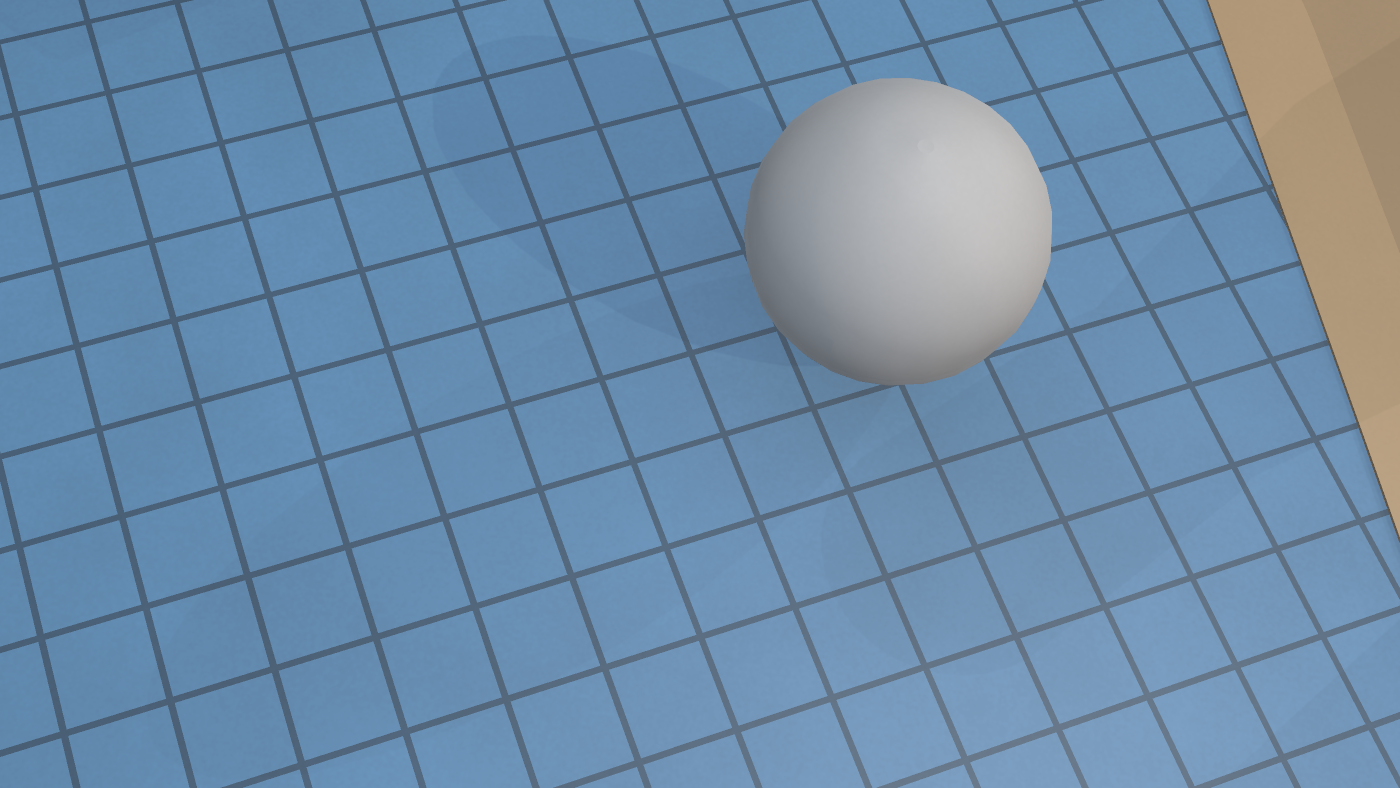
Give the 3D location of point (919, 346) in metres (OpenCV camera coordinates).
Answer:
(0.031, -0.007, 0.279)

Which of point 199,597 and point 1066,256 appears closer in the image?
point 199,597

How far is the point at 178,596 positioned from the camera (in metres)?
0.282

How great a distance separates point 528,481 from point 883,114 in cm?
7.5

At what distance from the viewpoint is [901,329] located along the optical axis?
10.87 inches

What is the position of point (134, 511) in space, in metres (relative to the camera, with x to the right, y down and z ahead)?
(-0.081, 0.017, 0.287)

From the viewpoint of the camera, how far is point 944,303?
274 mm

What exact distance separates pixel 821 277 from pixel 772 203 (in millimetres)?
14

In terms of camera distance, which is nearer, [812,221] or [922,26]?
[812,221]

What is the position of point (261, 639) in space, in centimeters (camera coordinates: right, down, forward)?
(-6.2, 3.4, 28.0)

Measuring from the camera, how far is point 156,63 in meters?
0.322

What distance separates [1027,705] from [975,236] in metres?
0.068

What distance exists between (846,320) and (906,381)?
0.056 ft

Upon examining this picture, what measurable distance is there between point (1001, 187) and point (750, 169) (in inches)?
2.32

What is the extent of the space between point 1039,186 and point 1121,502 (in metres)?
0.052

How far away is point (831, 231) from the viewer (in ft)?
0.897

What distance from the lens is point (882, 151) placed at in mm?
273

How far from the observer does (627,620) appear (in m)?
0.286

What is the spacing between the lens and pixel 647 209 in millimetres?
318

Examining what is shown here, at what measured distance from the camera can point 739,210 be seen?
0.319 m

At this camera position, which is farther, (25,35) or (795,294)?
(25,35)
